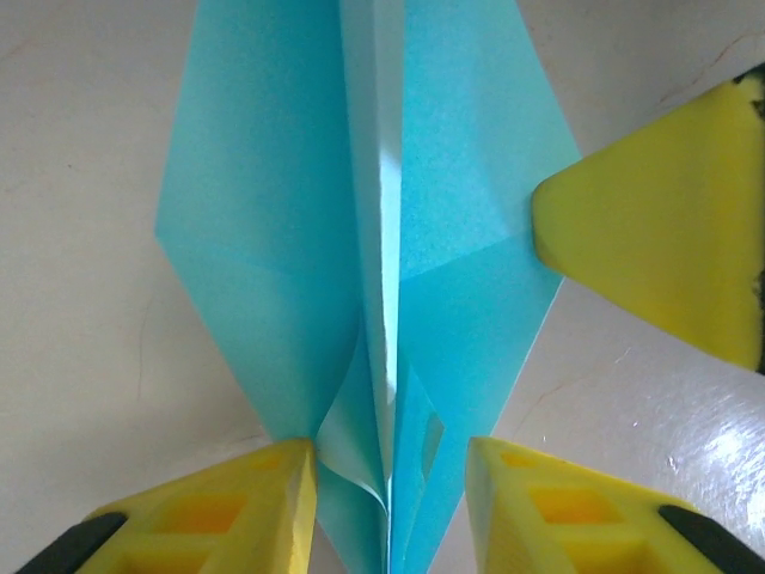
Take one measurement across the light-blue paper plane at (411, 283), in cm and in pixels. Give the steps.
Physical size ≈ 10.0 cm
Edges: (163, 245), (549, 304)
Apparent size = √((549 − 163)² + (304 − 245)²) = 390 px
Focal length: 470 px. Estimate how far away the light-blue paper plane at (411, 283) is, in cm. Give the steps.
Distance = focal length × physical size ÷ apparent size = 470 × 10.0 ÷ 390 = 12.1 cm
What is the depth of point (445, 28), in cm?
10.8
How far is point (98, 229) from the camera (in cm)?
9.6
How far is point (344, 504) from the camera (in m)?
0.12
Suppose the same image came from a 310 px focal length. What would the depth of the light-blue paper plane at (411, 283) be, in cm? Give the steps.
Distance = focal length × physical size ÷ apparent size = 310 × 10.0 ÷ 390 = 7.9 cm
